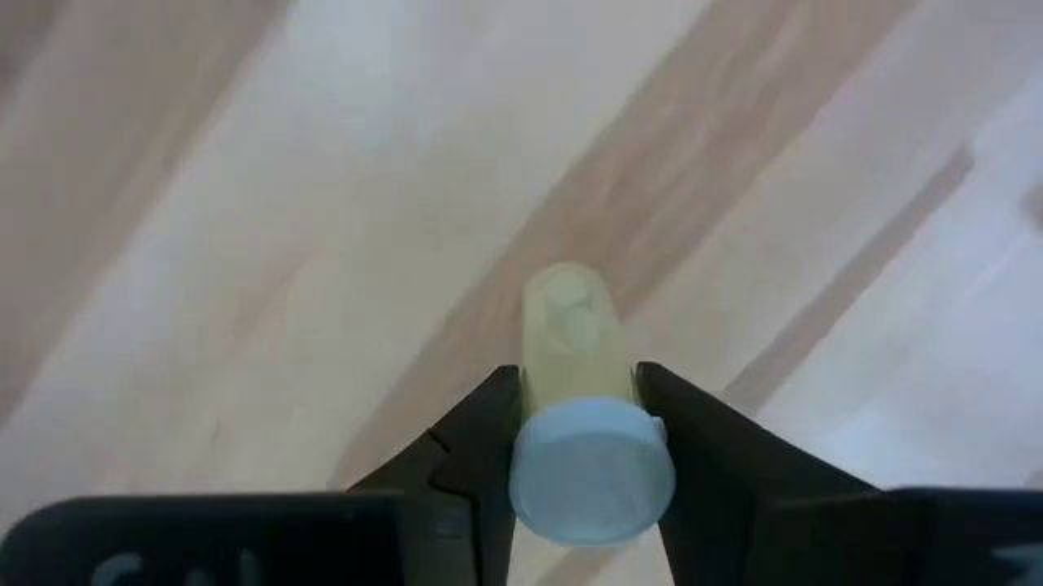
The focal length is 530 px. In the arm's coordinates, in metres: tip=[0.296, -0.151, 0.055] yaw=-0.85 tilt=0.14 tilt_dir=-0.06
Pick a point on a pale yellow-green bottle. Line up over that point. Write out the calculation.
Pale yellow-green bottle: pixel (574, 362)
Going straight down, the gripper lands at: (575, 391)
Error right in the picture ≈ -0.002 m
Error up in the picture ≈ 0.011 m
Picture right, in the arm's axes = (cos(yaw), sin(yaw)) = (cos(-0.85), sin(-0.85)) = (0.660, -0.751)
Picture up, in the arm's axes = (-sin(yaw), cos(yaw)) = (0.751, 0.660)
Move = error right * picture right + error up * picture up = -0.002 * (0.660, -0.751) + 0.011 * (0.751, 0.660) = (0.007, 0.009) m
New position = tip + move = (0.296, -0.151) + (0.007, 0.009) = (0.303, -0.142) m
Length of the move = sqrt(0.007^2 + 0.009^2) = 0.011 m
Lined up before the move (within 0.02 m)? 0.011 < 0.02, so yes
